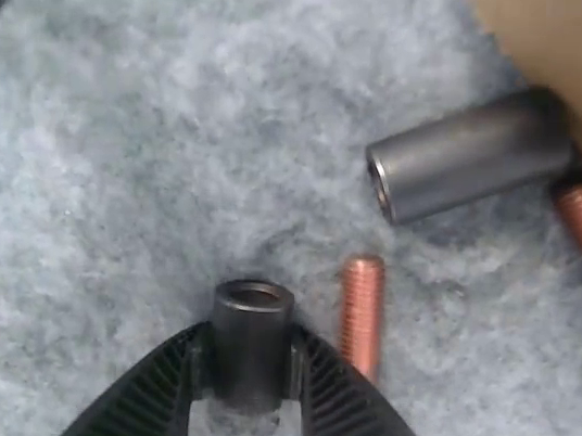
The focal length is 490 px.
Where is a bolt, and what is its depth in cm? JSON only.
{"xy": [361, 327], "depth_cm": 12.0}
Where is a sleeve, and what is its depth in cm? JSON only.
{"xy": [252, 319], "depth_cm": 10.7}
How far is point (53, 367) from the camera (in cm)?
13.4
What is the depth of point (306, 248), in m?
0.120
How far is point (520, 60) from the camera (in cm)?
9.9
